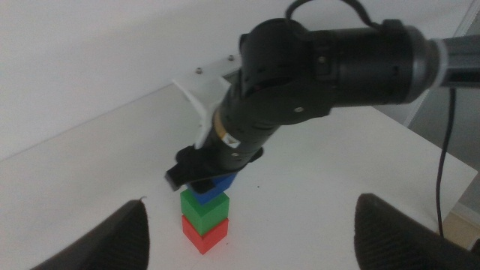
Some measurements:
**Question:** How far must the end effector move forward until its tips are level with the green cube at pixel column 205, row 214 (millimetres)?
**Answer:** Roughly 280 millimeters.

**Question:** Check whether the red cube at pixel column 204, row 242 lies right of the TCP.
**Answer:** no

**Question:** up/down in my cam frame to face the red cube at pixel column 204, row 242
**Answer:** It has to go down to point at the red cube at pixel column 204, row 242.

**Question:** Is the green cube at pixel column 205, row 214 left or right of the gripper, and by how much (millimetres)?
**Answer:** It comes to 48 millimeters left.

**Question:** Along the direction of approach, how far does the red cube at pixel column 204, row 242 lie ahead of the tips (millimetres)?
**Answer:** 308 millimeters in the pointing direction.

